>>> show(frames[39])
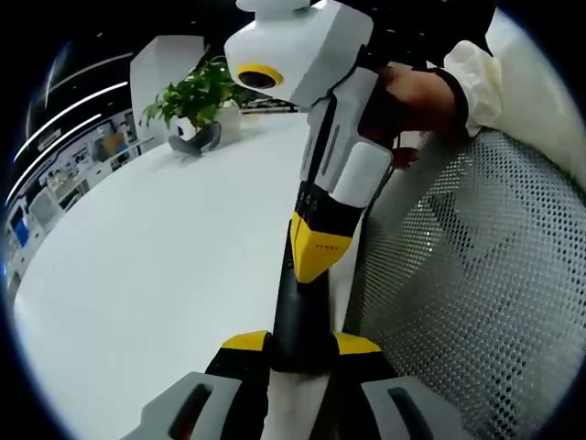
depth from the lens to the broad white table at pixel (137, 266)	170 mm
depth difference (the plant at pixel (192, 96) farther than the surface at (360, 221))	179 mm
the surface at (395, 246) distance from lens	156 mm
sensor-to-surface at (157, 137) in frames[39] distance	1889 mm
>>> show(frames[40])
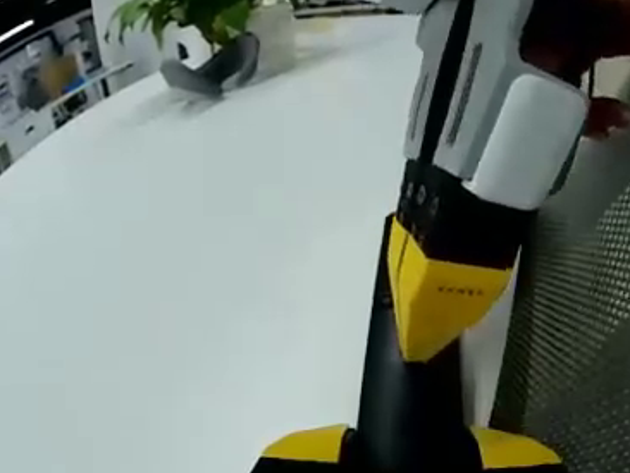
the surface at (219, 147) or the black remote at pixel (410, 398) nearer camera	the black remote at pixel (410, 398)
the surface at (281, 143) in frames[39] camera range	499 mm
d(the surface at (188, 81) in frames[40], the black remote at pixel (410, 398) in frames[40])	525 mm
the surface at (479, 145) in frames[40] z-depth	71 mm
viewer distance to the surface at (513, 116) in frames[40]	63 mm
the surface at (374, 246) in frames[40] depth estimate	208 mm
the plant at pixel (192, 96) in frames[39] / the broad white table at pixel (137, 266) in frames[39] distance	530 mm
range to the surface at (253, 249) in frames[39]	194 mm
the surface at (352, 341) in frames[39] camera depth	91 mm
